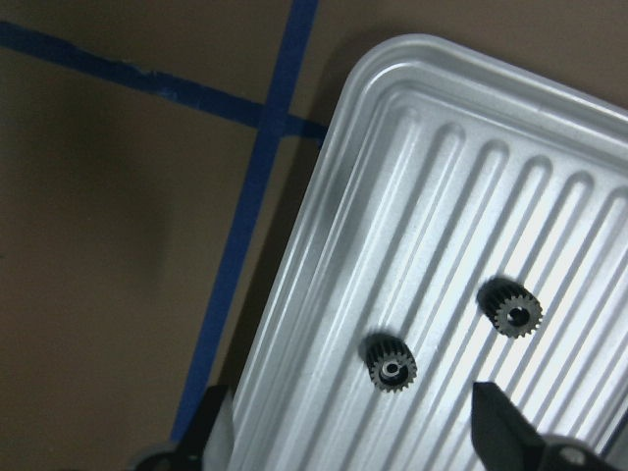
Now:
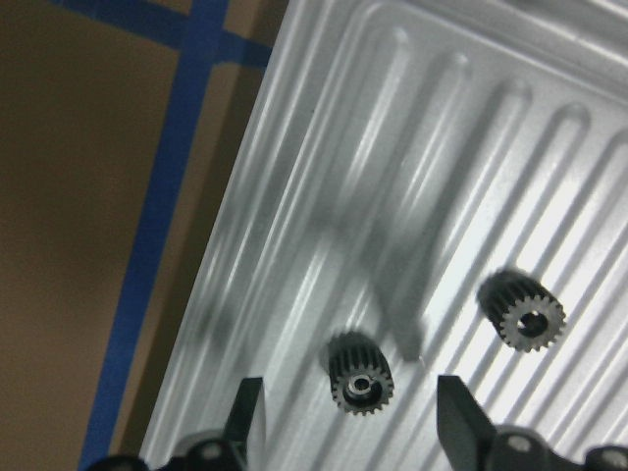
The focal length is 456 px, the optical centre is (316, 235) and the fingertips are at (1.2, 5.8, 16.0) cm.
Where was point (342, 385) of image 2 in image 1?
[378, 369]
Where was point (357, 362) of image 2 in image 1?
[389, 351]
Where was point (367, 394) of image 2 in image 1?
[397, 376]
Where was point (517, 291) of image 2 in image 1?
[506, 293]
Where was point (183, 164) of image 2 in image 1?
[258, 209]
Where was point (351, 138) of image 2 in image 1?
[380, 186]
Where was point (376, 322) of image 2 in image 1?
[401, 320]
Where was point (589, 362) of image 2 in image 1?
[565, 346]
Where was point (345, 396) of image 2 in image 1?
[380, 378]
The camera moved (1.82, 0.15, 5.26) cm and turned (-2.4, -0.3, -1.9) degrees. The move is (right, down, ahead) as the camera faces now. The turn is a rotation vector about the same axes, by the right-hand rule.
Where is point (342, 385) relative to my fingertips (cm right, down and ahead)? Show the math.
Same point in image 1: (378, 369)
Lens distortion: small
Without the rotation = (378, 369) rotated by (2.4, 0.3, 1.9) degrees = (376, 351)
Disparity in x = 376 - 342 = 34 px
Pixels from centre = 376 - 316 = 60 px
Depth = (focal length · move right - pixels from centre · move ahead) / disparity = (456 · 1.82 - 60 · 5.26) / 34 = (829.92 - 315.6) / 34 = 514.32 / 34 = 15.1 cm
Right of the camera = (x - centre x) · depth / focal length = (342 - 316) · 15.1 / 456 = 0.9 cm
Down from the camera = (y - centre y) · depth / focal length = (385 - 235) · 15.1 / 456 = 5.0 cm
Offset = (right, down, depth) - fingertips = (0.9, 5.0, 15.1) - (1.2, 5.8, 16.0) = (-0.3, -0.8, -0.9) cm
Between the fingers? yes
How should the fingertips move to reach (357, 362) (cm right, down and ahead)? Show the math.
Same point in image 1: (389, 351)
Lens distortion: small
Without the rotation = (389, 351) rotated by (2.4, 0.3, 1.9) degrees = (387, 333)
Disparity in x = 387 - 357 = 30 px
Pixels from centre = 387 - 316 = 71 px
Depth = (focal length · move right - pixels from centre · move ahead) / disparity = (456 · 1.82 - 71 · 5.26) / 30 = (829.92 - 373.46) / 30 = 456.46 / 30 = 15.2 cm
Right of the camera = (x - centre x) · depth / focal length = (357 - 316) · 15.2 / 456 = 1.4 cm
Down from the camera = (y - centre y) · depth / focal length = (362 - 235) · 15.2 / 456 = 4.2 cm
Offset = (right, down, depth) - fingertips = (1.4, 4.2, 15.2) - (1.2, 5.8, 16.0) = (0.2, -1.6, -0.8) cm
Between the fingers? maybe
